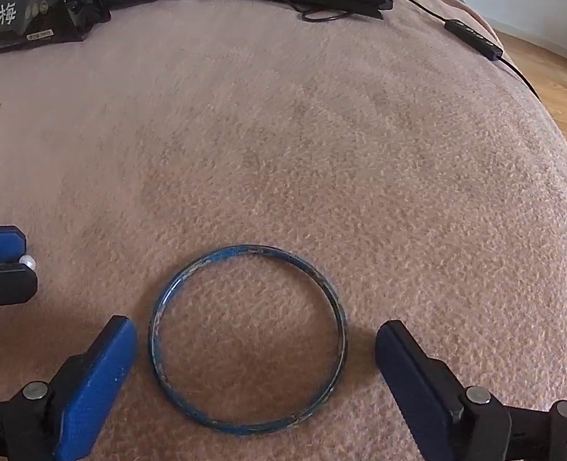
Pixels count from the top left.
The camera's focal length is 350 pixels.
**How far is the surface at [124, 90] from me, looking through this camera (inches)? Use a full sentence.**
In this image, the depth of the surface at [124, 90] is roughly 8.5 in.

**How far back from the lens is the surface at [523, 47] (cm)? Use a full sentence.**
Relative to the camera, the surface at [523, 47] sits at a depth of 115.7 cm.

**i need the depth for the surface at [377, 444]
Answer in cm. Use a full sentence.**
In camera coordinates, the surface at [377, 444] has a depth of 9.7 cm.

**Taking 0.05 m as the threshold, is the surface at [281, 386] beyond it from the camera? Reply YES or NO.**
YES

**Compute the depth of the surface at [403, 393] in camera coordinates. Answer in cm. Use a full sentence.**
Measured from the camera, the surface at [403, 393] is 9.3 cm away.

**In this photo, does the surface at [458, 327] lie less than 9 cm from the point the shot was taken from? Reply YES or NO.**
NO

